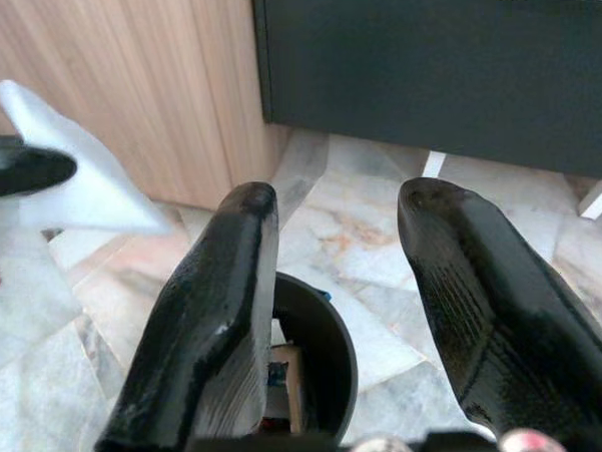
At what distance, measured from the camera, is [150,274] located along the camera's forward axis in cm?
82.0

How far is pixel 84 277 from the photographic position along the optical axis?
82.8cm

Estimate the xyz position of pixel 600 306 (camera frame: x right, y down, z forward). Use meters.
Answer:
(0.600, 0.160, 0.812)

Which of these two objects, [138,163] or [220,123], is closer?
[220,123]

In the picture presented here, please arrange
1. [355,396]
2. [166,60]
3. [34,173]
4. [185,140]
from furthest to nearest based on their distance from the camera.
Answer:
[185,140], [166,60], [355,396], [34,173]

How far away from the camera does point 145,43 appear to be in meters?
0.585

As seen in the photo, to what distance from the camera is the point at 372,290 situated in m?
0.807

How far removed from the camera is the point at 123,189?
0.246 m

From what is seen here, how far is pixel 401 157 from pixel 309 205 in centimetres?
25.6

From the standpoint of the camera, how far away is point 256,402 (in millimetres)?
72

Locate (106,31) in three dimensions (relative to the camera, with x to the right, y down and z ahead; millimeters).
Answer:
(-283, -283, 587)

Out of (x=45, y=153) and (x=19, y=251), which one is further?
(x=19, y=251)

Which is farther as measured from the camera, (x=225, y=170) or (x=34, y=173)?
(x=225, y=170)

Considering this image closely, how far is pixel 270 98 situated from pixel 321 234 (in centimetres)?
29.2

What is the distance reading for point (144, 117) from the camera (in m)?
0.717

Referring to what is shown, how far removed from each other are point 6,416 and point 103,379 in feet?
0.523

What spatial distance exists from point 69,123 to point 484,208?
0.808 feet

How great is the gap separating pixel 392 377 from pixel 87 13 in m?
0.743

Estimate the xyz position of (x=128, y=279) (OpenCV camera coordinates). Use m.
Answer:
(-0.347, 0.106, 0.821)

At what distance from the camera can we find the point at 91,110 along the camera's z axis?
29.33 inches

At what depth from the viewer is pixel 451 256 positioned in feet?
0.227

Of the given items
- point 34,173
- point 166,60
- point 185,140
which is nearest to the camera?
point 34,173
